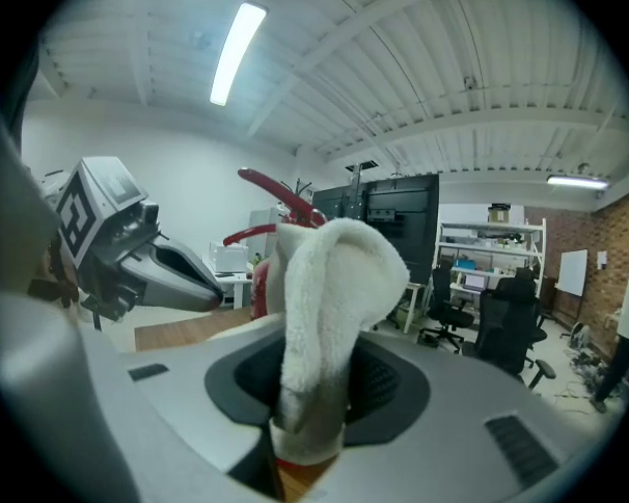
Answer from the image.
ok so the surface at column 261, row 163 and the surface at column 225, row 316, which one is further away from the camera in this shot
The surface at column 261, row 163 is more distant.
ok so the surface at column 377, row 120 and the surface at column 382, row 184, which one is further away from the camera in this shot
The surface at column 377, row 120 is more distant.
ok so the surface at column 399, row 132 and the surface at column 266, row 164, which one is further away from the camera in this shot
The surface at column 266, row 164 is more distant.
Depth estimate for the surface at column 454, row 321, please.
About 1.44 m from the camera.
